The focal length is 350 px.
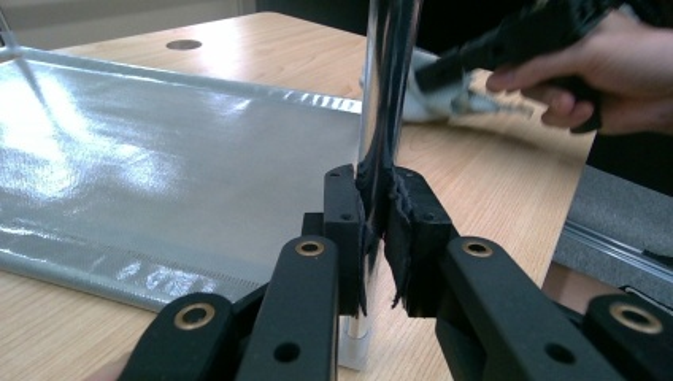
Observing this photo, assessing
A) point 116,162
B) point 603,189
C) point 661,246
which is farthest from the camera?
point 603,189

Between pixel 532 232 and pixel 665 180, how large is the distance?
114.4 cm

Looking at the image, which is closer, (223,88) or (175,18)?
(223,88)

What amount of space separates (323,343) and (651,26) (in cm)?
35.1

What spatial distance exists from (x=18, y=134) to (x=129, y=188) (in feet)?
0.45

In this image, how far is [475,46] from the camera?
0.27m

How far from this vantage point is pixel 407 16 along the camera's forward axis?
7.4cm

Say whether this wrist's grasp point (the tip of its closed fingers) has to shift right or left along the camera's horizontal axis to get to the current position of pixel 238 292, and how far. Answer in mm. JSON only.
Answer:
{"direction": "left", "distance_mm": 62}

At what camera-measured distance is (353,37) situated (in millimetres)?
588

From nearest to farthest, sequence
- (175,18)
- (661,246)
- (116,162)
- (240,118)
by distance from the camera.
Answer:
(116,162)
(240,118)
(661,246)
(175,18)

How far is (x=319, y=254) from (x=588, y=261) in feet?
4.50

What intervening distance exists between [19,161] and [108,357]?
0.20 meters

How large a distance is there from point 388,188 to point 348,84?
344 millimetres

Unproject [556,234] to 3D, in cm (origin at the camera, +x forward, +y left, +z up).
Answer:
(23.4, -15.0, -3.0)

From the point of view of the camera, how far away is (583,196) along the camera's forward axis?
4.606 ft

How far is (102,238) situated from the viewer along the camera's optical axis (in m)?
0.21

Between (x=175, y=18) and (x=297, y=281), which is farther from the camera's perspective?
(x=175, y=18)

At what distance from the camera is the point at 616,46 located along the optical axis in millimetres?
232

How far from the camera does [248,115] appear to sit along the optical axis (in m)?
0.34

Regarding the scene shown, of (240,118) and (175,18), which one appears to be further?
(175,18)

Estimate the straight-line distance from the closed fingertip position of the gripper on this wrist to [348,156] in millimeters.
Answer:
185

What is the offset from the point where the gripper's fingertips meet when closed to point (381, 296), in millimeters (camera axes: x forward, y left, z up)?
(75, -15, -55)

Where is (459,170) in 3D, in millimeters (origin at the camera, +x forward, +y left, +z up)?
(287, -103, 17)

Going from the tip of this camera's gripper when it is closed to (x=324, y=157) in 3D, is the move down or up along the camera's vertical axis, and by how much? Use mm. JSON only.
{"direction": "up", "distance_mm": 29}

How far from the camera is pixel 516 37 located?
0.822 ft

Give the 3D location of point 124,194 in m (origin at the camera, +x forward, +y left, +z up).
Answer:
(0.238, 0.147, -0.003)

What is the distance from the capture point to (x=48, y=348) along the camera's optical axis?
0.509 ft
